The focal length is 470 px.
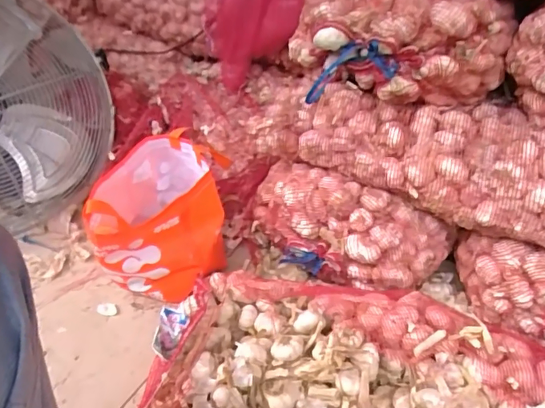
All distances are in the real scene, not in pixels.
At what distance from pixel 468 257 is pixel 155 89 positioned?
0.83 meters

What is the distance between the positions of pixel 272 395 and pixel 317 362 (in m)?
0.08

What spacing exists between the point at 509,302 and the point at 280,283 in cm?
38.3

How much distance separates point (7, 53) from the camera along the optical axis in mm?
992

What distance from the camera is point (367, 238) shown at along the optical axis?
2.659ft

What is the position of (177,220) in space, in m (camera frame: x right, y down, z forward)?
(-0.166, 0.029, 0.815)

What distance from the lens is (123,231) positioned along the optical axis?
78.7cm

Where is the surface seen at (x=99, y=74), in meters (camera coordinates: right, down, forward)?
(-0.397, -0.300, 1.074)

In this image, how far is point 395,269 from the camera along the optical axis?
0.82 metres

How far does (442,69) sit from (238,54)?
579 millimetres

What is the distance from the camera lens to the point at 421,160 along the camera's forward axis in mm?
756

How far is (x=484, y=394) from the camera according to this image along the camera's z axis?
2.063ft

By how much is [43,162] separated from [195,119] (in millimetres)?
358

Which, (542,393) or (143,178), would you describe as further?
(143,178)

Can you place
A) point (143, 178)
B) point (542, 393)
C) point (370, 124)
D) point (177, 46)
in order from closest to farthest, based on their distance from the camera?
point (542, 393)
point (370, 124)
point (143, 178)
point (177, 46)

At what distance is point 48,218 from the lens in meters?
1.04

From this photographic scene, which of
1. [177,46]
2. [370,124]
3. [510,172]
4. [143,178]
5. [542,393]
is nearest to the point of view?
[542,393]

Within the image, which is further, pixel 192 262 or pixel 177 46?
pixel 177 46

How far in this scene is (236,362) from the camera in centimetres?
66.8

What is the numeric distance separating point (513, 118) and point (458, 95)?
92 millimetres

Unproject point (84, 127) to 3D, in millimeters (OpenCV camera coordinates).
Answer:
(-429, -175, 1064)

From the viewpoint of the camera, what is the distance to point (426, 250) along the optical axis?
83.6cm

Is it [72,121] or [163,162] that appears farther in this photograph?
[72,121]
